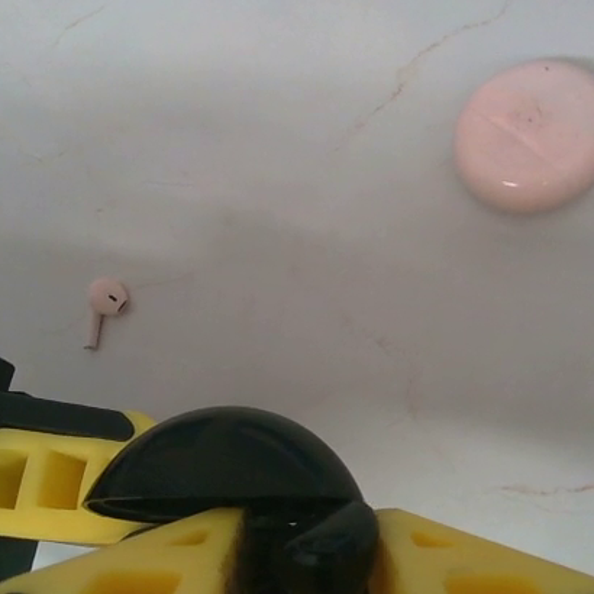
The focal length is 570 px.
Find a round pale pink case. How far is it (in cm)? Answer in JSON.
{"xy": [536, 135], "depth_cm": 17.5}
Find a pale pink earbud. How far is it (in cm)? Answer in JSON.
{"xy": [105, 306], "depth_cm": 24.6}
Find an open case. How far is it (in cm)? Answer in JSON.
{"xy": [220, 457], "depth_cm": 8.9}
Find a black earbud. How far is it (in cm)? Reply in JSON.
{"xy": [331, 564], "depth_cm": 7.5}
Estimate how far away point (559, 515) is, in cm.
17.5
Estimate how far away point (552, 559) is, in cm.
17.4
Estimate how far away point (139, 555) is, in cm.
7.3
